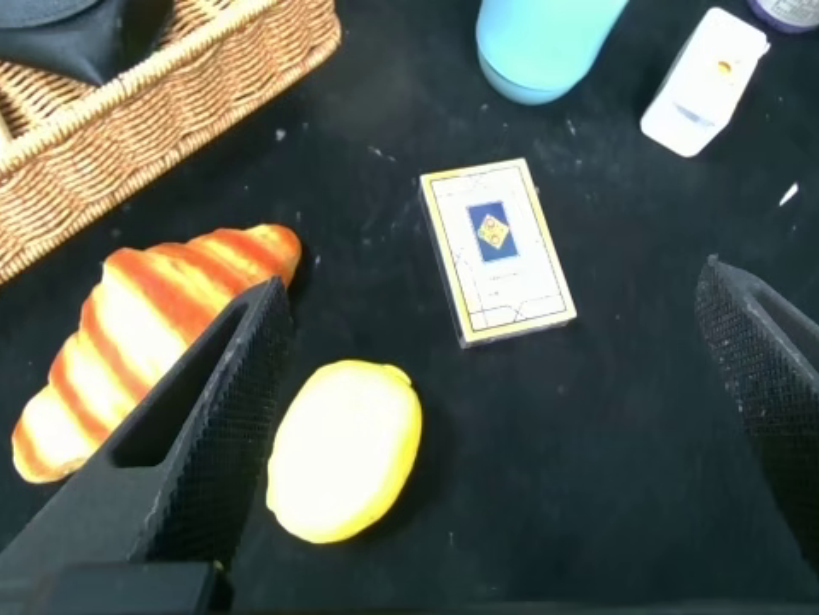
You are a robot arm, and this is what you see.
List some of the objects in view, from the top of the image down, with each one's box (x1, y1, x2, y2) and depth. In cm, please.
- light blue cup: [476, 0, 628, 104], 30.1 cm
- white plastic object: [640, 9, 770, 157], 31.8 cm
- croissant: [12, 226, 302, 482], 23.0 cm
- yellow lemon: [266, 360, 421, 543], 22.0 cm

